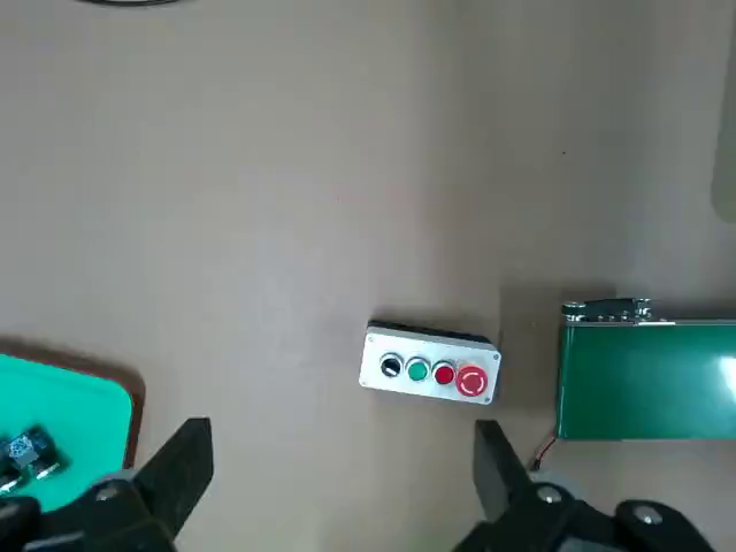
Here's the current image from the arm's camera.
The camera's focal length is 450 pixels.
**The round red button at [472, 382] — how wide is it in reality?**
roughly 37 mm

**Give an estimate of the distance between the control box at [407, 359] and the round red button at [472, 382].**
roughly 82 mm

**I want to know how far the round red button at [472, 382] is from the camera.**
roughly 538 mm

